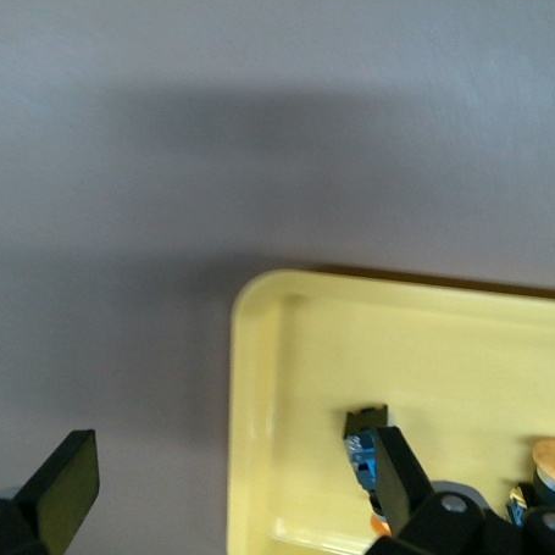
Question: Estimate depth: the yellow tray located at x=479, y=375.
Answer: Depth: 29.8 cm.

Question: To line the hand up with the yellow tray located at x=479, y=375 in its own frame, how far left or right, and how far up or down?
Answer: The gripper should go 14.7 cm to the right and 2.6 cm down.

